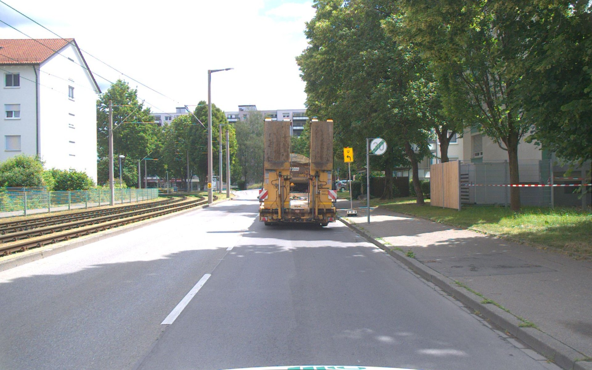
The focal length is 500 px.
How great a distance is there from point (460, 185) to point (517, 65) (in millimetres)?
14221

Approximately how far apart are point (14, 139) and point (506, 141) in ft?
142

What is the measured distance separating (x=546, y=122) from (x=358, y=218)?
11.4m

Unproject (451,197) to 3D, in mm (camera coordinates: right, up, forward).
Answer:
(6369, -609, 20990)

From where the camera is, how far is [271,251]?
446 inches

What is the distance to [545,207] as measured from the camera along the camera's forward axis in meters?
19.5

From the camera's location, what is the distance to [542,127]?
33.6ft

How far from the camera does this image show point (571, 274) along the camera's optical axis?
7.54 meters

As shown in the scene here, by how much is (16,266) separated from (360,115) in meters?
18.8

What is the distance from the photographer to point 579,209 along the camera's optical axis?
716 inches

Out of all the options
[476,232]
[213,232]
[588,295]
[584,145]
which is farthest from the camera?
[213,232]

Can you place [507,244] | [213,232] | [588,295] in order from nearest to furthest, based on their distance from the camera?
[588,295]
[507,244]
[213,232]

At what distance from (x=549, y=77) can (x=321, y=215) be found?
28.1ft

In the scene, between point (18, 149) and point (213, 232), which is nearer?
point (213, 232)

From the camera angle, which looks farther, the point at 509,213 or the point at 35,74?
the point at 35,74

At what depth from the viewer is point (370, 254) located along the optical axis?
36.2 ft

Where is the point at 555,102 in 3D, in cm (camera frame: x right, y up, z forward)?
(458, 136, 897)

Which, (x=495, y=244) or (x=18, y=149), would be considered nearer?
(x=495, y=244)

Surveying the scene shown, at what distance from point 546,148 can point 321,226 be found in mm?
9969

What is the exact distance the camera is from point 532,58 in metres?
9.44

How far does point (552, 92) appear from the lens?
935 centimetres

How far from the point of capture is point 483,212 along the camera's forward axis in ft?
57.8

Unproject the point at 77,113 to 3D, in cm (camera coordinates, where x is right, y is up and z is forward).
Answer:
(-2360, 687, 5270)
